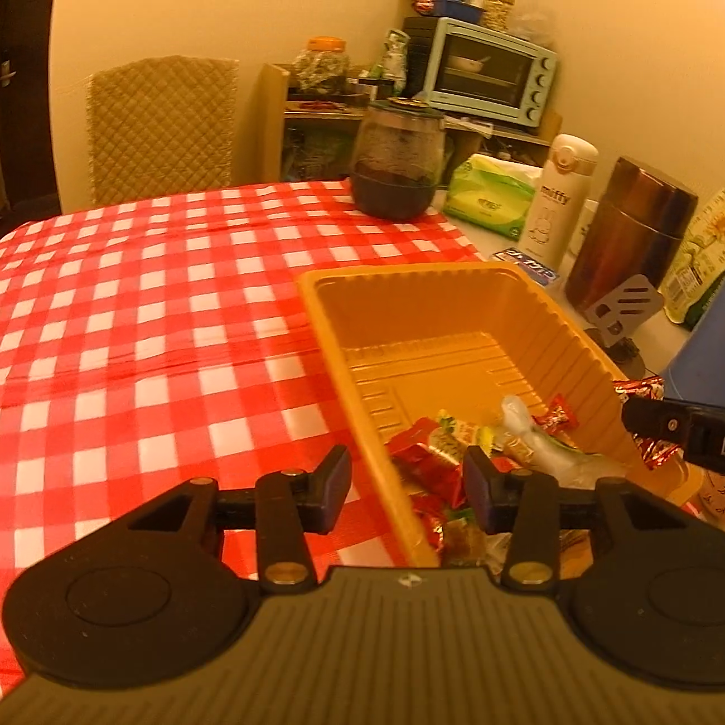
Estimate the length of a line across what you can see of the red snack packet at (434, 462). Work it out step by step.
Real span: about 3.7 cm
Edge pixels: (417, 482), (455, 440)
Apparent span = sqrt((455 - 417)^2 + (482 - 440)^2) = 57 px
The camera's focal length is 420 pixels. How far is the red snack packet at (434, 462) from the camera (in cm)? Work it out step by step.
Depth = focal length * real span / apparent span = 420 * 3.7 / 57 = 27.3 cm
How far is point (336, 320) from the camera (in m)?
0.334
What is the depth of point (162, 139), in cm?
87.5
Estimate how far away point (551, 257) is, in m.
0.529
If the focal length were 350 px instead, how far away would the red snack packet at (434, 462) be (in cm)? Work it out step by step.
Depth = focal length * real span / apparent span = 350 * 3.7 / 57 = 22.7 cm
